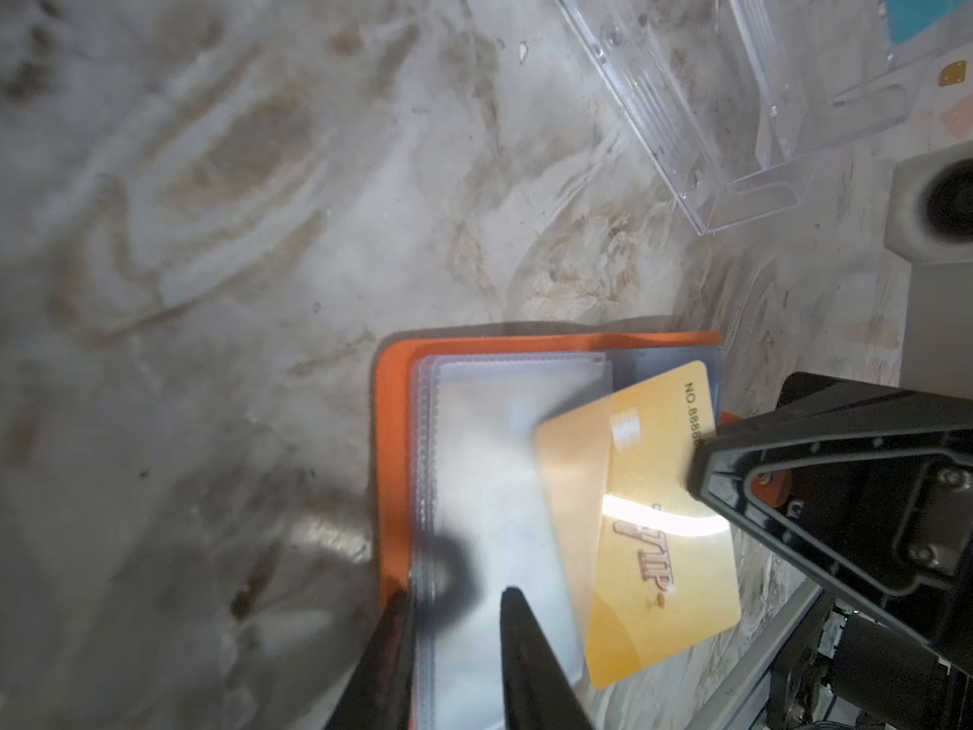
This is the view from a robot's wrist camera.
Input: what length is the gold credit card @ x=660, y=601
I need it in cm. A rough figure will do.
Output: Approximately 8 centimetres.
